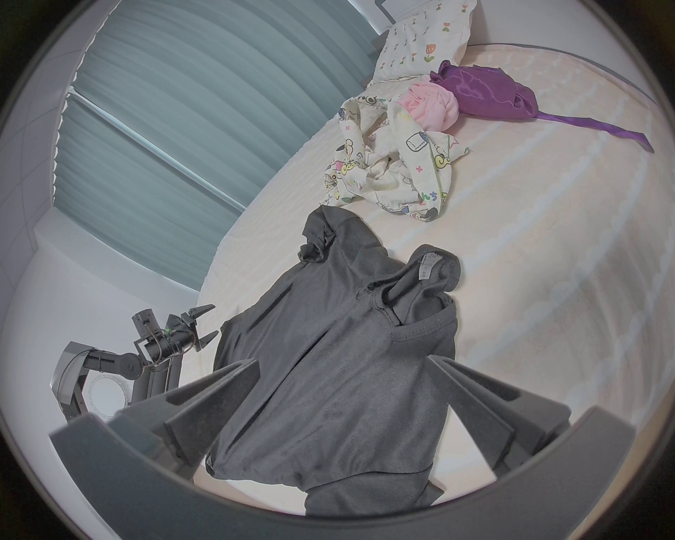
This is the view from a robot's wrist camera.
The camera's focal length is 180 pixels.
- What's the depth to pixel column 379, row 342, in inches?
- 7.0 in
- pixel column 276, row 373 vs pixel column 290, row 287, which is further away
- pixel column 290, row 287
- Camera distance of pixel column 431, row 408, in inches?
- 4.7 in
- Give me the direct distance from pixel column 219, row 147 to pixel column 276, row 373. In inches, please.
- 64.7 in
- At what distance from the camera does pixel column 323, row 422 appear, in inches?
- 6.7 in
